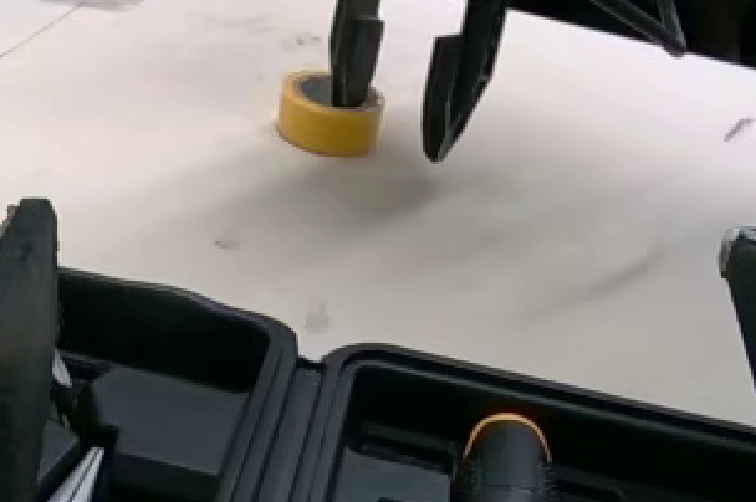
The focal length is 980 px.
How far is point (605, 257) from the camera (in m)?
0.421
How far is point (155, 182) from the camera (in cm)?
41.9
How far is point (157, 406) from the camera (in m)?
0.240
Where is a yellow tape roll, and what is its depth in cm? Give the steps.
Position in the image: (309, 123)
Edges: (278, 97), (376, 134)
Span in the image = √((376 - 278)² + (134 - 97)²) = 105 px
True span ≈ 4.9 cm
Distance from the camera = focal length × true span / span in the image = 980 × 4.9 / 105 = 45.7 cm
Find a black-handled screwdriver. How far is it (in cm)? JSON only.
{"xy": [503, 490], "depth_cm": 23.6}
